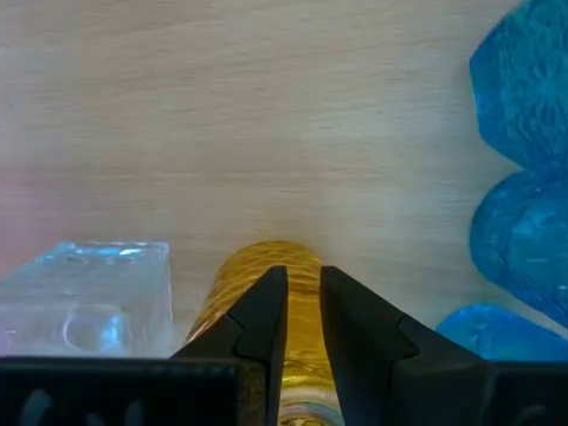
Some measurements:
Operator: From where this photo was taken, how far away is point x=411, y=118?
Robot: around 7.3 inches
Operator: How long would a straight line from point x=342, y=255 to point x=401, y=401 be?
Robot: around 5.4 inches
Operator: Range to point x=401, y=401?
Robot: around 2.2 inches
